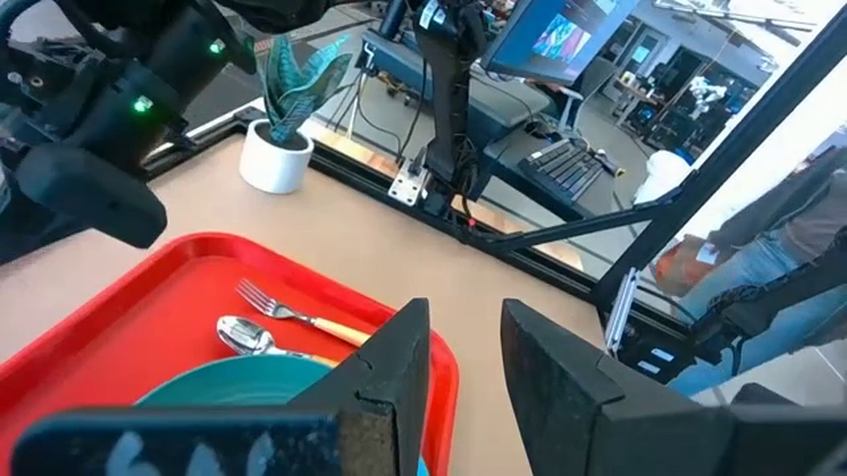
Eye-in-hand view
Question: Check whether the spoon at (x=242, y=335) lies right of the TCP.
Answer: no

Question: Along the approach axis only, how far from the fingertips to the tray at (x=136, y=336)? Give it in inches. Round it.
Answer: About 11 in along the axis.

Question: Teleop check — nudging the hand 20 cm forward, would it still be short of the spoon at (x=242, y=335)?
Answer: yes

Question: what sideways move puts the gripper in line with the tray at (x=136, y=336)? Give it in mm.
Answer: It's 299 mm left.

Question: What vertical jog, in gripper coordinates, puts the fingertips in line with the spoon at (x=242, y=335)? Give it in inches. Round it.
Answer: It's 8 in down in the gripper's frame.

